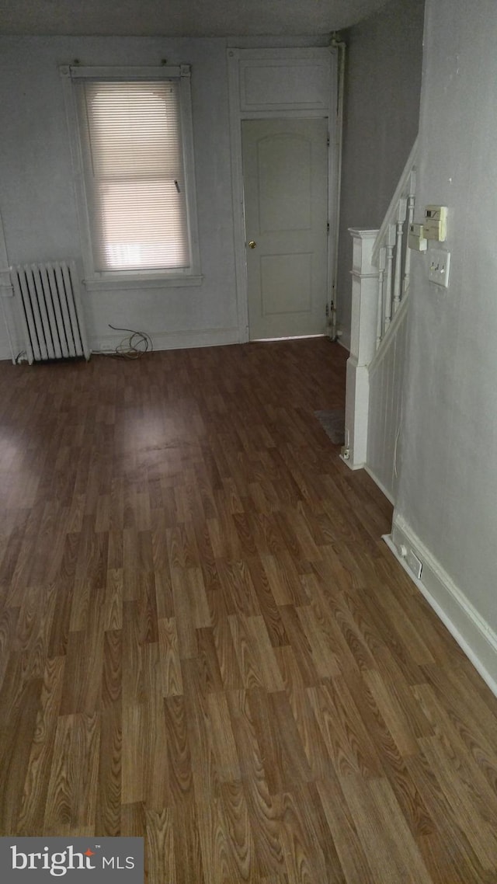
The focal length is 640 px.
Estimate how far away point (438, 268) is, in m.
2.252
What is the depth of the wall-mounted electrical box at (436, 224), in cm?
222.5
